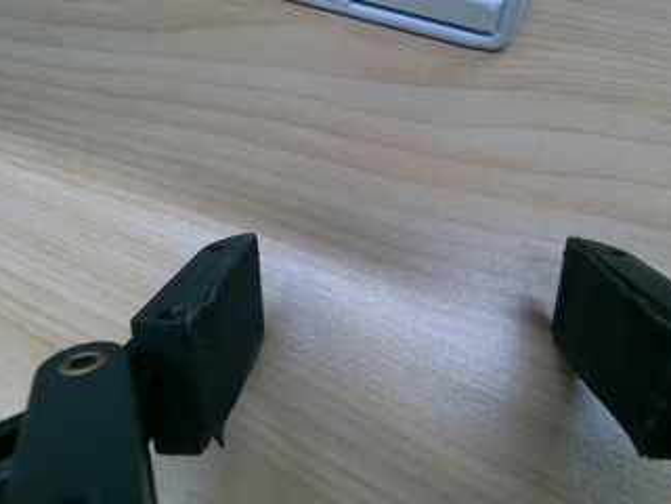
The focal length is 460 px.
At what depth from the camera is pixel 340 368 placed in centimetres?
10.3

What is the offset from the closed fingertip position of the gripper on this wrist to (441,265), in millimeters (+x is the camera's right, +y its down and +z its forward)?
(9, -3, 2)

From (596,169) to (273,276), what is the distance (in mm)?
95

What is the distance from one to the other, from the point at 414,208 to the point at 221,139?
0.198 ft

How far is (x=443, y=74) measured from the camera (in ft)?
0.474

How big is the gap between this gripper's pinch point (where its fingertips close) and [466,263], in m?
0.016

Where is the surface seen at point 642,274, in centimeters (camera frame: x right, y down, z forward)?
(5.1, 0.4, 7.1)

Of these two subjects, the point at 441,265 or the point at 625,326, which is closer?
the point at 625,326

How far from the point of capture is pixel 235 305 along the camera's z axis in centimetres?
8.1

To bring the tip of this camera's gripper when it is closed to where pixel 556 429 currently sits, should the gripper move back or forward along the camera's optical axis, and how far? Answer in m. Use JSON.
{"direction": "back", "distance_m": 0.018}

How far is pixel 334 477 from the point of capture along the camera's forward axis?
0.092m

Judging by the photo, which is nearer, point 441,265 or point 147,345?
point 147,345

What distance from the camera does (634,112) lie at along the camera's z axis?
133 mm

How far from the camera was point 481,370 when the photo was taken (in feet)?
0.329

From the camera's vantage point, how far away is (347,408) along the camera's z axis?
9.8 cm

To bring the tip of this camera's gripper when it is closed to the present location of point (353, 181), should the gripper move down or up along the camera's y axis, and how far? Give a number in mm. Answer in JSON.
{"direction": "up", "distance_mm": 26}

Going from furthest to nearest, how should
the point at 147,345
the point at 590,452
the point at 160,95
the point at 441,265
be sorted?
the point at 160,95 → the point at 441,265 → the point at 590,452 → the point at 147,345

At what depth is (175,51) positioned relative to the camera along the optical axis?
155 millimetres

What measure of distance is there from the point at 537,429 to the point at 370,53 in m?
0.122

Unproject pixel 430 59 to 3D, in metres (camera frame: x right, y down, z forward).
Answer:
(0.032, -0.063, 0.148)

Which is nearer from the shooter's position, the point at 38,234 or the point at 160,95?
the point at 38,234

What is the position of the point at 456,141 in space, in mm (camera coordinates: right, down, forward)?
(36, -32, 131)

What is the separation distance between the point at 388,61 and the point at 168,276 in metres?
0.095

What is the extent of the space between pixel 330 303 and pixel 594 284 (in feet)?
0.190

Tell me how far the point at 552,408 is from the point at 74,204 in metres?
0.130

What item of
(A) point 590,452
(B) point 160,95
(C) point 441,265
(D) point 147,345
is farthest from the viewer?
(B) point 160,95

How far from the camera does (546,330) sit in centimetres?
10.3
